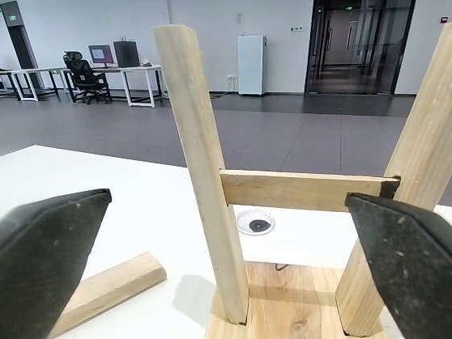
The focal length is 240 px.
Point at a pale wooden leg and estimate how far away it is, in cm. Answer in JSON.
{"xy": [176, 40], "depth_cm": 13.8}
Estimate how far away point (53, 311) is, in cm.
6.5
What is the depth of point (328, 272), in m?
0.25
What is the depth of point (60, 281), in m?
0.07
